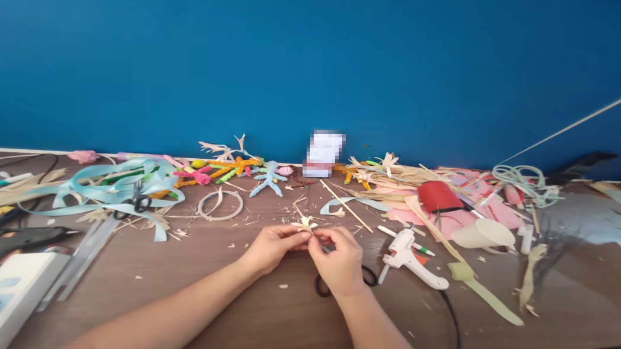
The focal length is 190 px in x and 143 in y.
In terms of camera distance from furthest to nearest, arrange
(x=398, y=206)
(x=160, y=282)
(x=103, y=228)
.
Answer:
(x=398, y=206) > (x=103, y=228) > (x=160, y=282)

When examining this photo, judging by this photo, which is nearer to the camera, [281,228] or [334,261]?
[334,261]

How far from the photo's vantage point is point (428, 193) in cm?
47.7

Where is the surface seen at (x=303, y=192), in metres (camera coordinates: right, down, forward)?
(-0.017, 0.058, 0.458)

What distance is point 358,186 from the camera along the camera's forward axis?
0.514 meters

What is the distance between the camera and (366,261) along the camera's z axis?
36.7cm

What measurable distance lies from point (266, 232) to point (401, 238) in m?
0.268

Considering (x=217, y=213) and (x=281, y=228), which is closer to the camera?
(x=281, y=228)

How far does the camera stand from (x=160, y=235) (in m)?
0.306

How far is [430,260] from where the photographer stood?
0.398 metres

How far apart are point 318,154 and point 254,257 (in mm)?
299

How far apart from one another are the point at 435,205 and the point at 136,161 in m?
0.658

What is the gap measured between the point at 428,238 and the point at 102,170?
721 mm

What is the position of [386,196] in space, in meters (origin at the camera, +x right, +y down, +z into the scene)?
(0.182, 0.071, 0.483)

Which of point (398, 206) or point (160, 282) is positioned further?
point (398, 206)

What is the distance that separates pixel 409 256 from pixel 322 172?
11.42 inches

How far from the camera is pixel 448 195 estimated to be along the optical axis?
1.506 ft

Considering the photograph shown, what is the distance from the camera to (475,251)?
1.439ft

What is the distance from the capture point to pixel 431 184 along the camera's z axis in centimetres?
49.0

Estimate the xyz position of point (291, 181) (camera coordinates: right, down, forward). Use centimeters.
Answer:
(-4.8, 2.2, 47.3)

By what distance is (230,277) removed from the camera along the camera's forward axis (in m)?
0.244

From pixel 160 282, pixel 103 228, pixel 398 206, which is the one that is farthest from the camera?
pixel 398 206

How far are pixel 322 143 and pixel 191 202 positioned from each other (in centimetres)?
32.5
